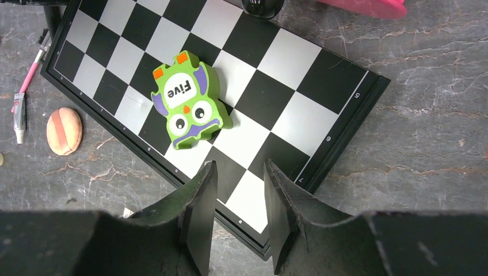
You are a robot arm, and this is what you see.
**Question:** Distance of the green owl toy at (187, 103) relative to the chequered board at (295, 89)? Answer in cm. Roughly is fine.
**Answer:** 8

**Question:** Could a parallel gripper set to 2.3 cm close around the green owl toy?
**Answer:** no

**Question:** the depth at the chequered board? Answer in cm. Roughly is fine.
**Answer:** 18

